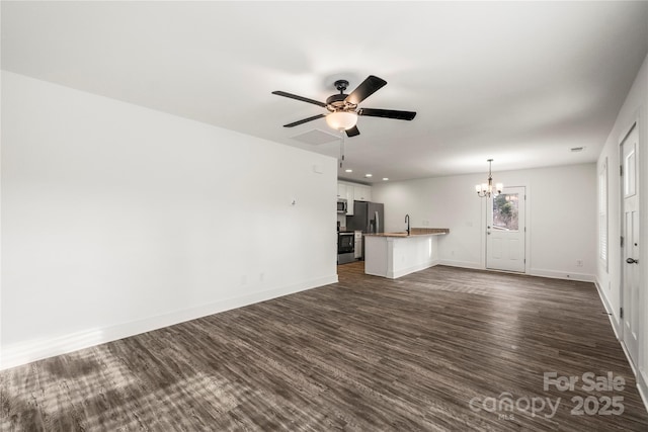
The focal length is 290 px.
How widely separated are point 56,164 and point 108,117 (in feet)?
2.26

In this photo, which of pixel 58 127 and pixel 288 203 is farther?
pixel 288 203

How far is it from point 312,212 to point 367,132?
193 cm

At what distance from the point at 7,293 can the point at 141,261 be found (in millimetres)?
1042

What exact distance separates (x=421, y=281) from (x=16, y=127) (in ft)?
20.4

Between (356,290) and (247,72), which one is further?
(356,290)

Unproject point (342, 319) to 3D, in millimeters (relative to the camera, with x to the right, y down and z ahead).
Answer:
(244, 1347, 3738)

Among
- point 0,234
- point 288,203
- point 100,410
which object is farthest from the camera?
point 288,203

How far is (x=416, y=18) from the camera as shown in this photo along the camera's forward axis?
179 centimetres

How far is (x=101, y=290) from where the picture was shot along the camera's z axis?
9.86ft

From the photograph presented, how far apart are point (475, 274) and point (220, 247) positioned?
581 cm

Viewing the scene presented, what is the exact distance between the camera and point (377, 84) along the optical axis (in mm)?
2105

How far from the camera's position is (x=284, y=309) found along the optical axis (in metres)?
4.14

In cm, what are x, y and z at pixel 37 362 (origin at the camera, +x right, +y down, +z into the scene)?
(-259, 133, 259)

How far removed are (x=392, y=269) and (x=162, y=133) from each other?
16.1 ft

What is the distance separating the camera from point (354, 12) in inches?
68.7

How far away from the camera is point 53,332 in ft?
8.96

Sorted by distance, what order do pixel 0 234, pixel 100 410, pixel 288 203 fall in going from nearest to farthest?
pixel 100 410, pixel 0 234, pixel 288 203

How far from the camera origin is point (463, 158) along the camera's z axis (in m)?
5.69

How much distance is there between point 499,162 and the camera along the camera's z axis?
238 inches

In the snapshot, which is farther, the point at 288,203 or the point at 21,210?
the point at 288,203

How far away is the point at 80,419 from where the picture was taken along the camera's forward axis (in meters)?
1.89

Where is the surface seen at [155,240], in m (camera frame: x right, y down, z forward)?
(-2.00, 0.29, 3.41)
